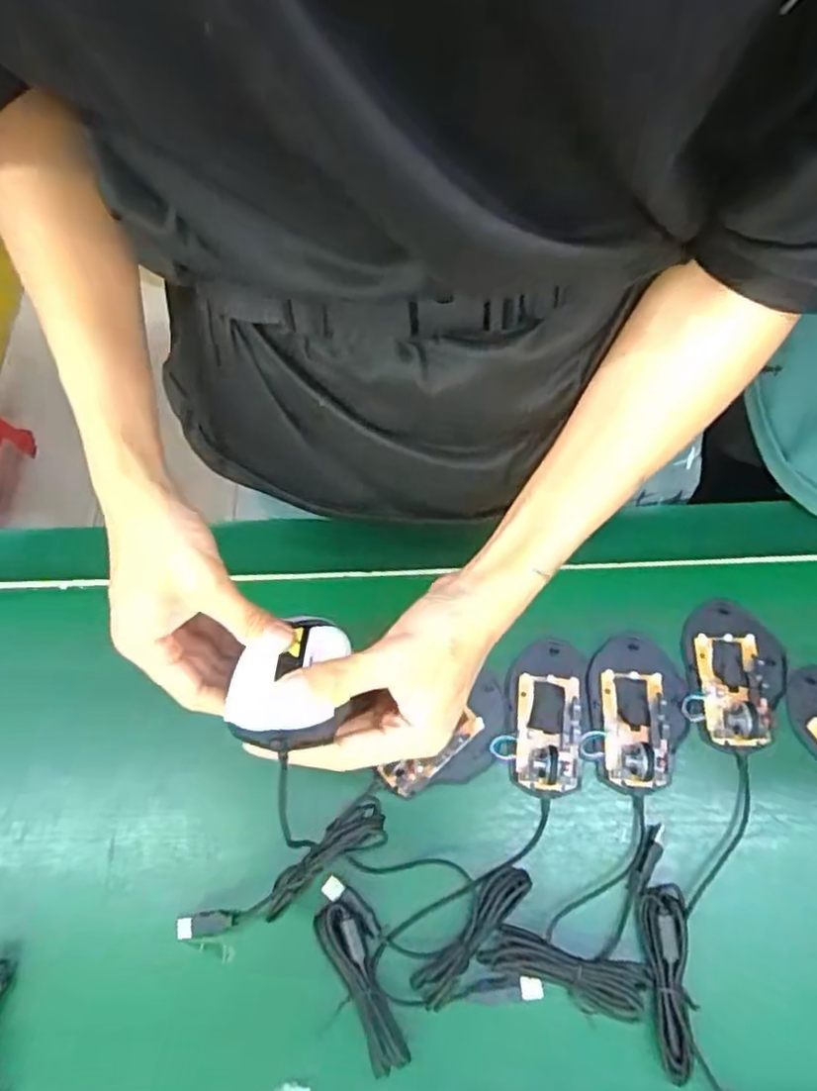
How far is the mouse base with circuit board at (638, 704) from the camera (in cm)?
49.0
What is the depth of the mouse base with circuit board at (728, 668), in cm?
50.1
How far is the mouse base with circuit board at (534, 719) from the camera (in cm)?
49.5
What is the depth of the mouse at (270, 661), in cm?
34.8
